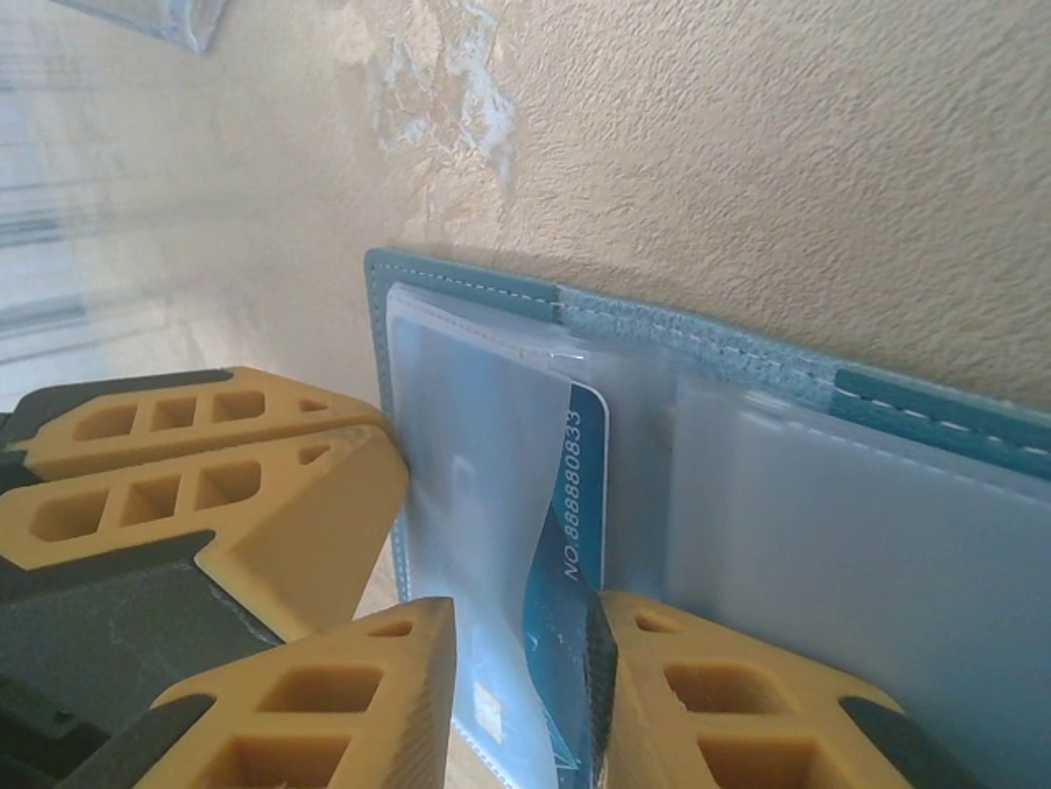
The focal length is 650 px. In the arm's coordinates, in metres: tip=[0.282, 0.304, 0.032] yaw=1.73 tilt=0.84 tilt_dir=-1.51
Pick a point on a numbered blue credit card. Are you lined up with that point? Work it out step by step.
Numbered blue credit card: pixel (575, 526)
Spot straight below the gripper: (563, 600)
Error right in the image: about 0.001 m
Error up in the image: about 0.014 m
Image right, in the arm's axes = (cos(yaw), sin(yaw)) = (cos(1.73), sin(1.73)) = (-0.159, 0.987)
Image up, in the arm's axes = (-sin(yaw), cos(yaw)) = (-0.987, -0.159)
Move = error right * image right + error up * image up = 0.001 * (-0.159, 0.987) + 0.014 * (-0.987, -0.159) = (-0.014, -0.001) m
New position = tip + move = (0.282, 0.304) + (-0.014, -0.001) = (0.268, 0.303) m
Distance to move = sqrt((-0.014)^2 + (-0.001)^2) = 0.014 m
Lined up (within 0.02 m)? 0.014 < 0.02, so yes
